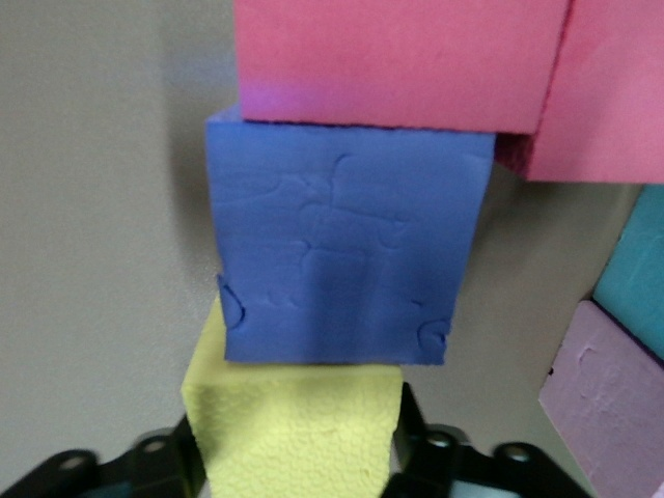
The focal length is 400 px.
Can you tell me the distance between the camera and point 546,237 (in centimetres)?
15.9

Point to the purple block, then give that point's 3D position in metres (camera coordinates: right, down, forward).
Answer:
[608,410], at (0.105, 0.061, 0.153)

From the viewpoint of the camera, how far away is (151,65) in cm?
12.8

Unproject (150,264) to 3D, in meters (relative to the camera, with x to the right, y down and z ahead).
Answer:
(-0.073, 0.005, 0.160)

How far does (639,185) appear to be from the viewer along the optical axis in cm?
15.1

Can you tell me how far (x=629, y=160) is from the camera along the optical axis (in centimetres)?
8.1

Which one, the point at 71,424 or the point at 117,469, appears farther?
the point at 71,424

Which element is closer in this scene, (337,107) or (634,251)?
(337,107)

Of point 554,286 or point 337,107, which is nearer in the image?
point 337,107

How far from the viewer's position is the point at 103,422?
0.198 meters

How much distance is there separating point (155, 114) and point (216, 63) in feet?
0.090

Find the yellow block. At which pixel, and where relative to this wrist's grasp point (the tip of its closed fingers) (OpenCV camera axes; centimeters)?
(296, 430), offset (0.0, -0.9, -5.0)

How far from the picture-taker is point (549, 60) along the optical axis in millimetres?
72

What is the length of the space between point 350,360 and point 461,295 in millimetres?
84

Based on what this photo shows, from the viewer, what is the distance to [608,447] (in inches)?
5.96

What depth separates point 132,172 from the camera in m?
0.143

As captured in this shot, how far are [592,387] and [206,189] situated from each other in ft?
0.562

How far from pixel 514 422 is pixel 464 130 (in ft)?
0.609

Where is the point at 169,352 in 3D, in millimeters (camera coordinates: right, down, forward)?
(-74, 46, 180)
